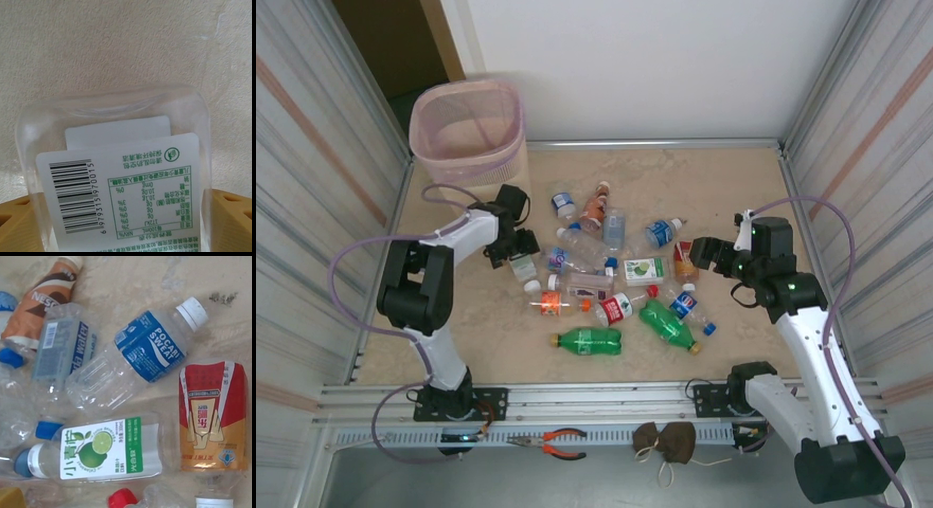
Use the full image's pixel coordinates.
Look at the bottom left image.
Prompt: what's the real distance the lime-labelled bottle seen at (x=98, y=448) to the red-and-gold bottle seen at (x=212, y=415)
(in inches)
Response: 4.8 inches

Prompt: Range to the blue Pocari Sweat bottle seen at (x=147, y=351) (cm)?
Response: 28.2 centimetres

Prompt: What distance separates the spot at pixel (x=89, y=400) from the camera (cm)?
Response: 29.9 centimetres

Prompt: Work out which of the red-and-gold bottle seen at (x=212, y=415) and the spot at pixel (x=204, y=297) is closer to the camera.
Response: The red-and-gold bottle seen at (x=212, y=415)

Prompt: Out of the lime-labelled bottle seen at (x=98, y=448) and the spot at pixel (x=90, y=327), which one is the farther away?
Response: The spot at pixel (x=90, y=327)

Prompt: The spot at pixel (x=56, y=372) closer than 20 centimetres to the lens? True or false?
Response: False

